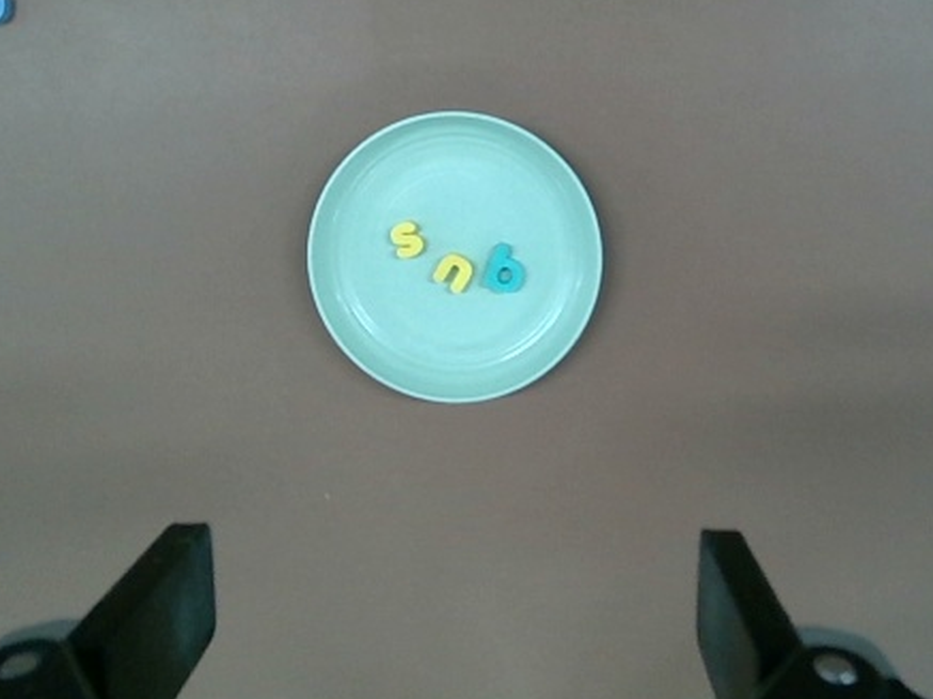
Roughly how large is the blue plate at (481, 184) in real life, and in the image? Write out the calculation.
Real size ~ 19.9 cm
Opposite edges: (308, 256), (601, 256)
Size in pixels = 601 - 308 = 293 px
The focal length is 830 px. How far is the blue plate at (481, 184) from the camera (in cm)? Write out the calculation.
Distance from the camera = focal length * real size / size in pixels = 830 * 19.9 / 293 = 56.4 cm
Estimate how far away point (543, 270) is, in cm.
57.8
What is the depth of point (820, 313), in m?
0.587
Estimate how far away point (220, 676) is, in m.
0.633
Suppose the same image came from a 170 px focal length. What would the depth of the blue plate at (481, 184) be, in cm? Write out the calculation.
Distance from the camera = focal length * real size / size in pixels = 170 * 19.9 / 293 = 11.5 cm
